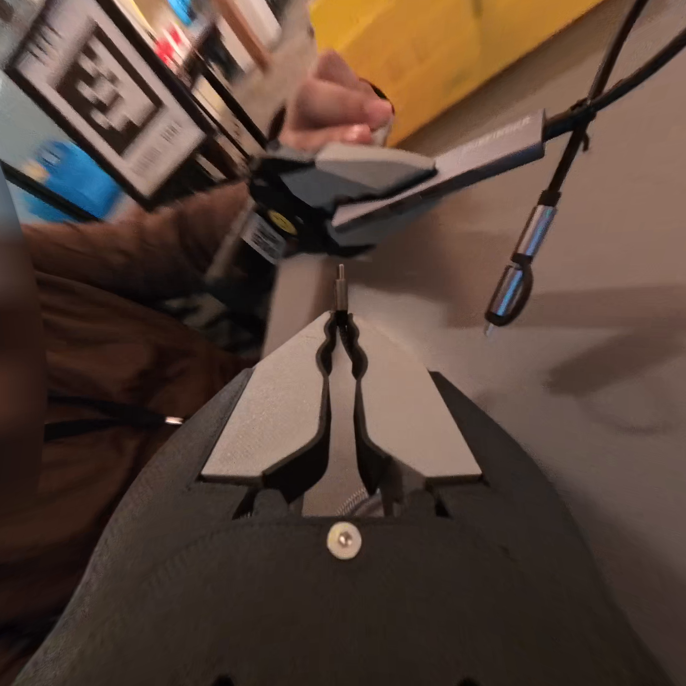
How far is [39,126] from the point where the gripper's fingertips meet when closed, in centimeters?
467.7

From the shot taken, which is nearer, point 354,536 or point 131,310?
point 354,536

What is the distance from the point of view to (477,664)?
0.124ft

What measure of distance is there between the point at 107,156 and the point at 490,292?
2.651 ft

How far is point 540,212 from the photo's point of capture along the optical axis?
0.111 meters

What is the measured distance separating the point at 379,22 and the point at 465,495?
331mm

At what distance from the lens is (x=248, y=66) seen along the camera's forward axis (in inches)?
163.91

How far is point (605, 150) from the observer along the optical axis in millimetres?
185

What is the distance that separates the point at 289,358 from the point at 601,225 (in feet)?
0.649

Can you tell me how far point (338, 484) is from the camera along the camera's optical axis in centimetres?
19.6

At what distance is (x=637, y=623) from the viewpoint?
107mm

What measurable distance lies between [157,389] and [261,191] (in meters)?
0.311

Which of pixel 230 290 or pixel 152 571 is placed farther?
pixel 230 290

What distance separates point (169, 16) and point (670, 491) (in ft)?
8.931

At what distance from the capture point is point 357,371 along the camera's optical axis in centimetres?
10.8

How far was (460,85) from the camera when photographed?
0.894 ft

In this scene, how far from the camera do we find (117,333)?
0.376 m

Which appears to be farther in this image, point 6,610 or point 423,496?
point 6,610

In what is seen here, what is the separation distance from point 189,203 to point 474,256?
361 mm

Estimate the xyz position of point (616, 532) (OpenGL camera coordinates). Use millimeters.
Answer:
(113, -78, -119)

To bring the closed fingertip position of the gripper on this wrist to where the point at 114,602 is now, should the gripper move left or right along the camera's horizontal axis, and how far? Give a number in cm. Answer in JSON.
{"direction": "left", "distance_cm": 3.5}

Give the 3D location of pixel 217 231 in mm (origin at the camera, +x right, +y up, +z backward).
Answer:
(-161, 142, -367)

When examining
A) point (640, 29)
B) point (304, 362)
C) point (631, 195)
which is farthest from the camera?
point (640, 29)

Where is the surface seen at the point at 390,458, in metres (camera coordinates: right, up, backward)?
(0.011, -0.027, -0.068)

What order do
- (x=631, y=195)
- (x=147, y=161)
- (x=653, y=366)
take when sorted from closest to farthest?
(x=653, y=366), (x=631, y=195), (x=147, y=161)

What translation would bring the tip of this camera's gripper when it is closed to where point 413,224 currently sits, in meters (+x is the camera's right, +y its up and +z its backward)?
(0.063, 0.089, -0.101)

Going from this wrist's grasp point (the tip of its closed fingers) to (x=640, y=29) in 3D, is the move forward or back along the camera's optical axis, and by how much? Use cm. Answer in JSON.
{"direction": "forward", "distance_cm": 5.3}
